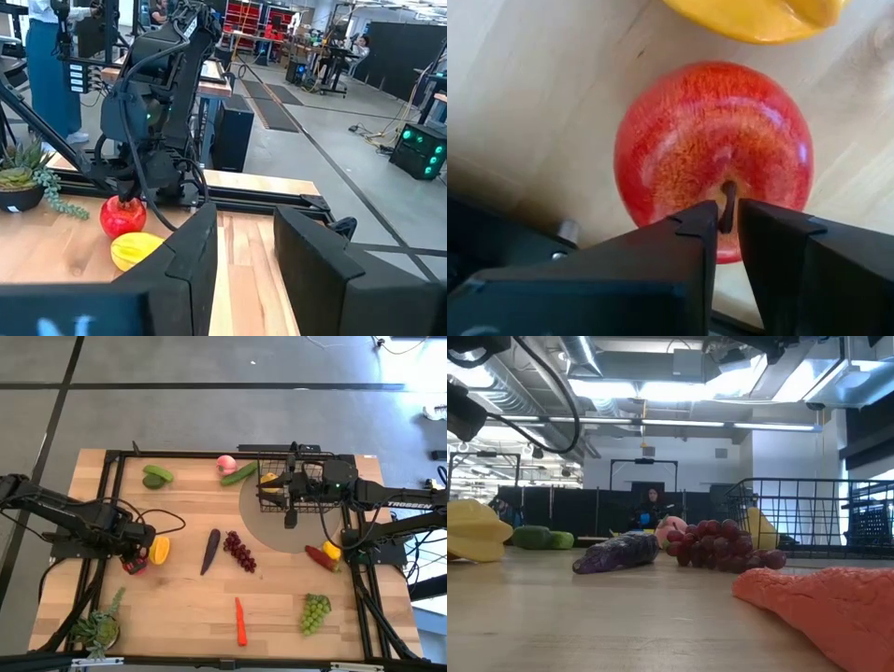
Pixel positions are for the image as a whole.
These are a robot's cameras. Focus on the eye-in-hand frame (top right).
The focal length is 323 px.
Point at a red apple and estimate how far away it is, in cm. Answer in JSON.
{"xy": [711, 157], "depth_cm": 10.7}
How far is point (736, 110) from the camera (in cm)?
10.7
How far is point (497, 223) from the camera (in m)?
0.151
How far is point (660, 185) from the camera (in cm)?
11.2
